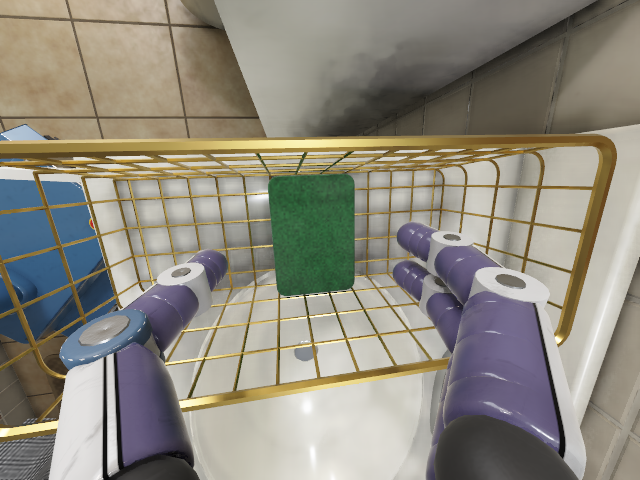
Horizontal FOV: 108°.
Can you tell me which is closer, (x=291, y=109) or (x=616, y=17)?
(x=616, y=17)

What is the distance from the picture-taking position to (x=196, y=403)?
11.0 centimetres

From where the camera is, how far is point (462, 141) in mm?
98

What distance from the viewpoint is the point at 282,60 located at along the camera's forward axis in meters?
0.25

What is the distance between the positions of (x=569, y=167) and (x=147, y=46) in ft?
3.96

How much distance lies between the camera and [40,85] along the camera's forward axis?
0.81 meters

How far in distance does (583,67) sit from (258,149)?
0.945 feet

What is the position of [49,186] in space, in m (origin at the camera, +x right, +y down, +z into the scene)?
(-0.773, -0.153, 0.664)

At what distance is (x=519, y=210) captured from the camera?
0.23 metres

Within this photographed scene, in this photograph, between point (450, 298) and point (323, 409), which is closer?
point (450, 298)

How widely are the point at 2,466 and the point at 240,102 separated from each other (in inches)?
65.14

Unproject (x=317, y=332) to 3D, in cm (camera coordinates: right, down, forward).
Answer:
(-0.4, 15.2, 38.2)

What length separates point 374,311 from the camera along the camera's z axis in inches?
12.17

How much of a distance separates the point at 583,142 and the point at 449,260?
0.301ft

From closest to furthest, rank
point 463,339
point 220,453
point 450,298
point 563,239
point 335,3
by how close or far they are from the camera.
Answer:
point 463,339 < point 450,298 < point 335,3 < point 563,239 < point 220,453

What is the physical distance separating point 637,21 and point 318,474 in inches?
23.86

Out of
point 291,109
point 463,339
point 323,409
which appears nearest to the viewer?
point 463,339

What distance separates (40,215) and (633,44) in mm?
1160

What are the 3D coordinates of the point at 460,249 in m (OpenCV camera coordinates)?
(0.054, 0.004, 0.089)

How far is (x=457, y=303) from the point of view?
0.10m

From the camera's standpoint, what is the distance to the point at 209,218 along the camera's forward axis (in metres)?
0.20

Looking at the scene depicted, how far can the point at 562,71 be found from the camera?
0.687ft
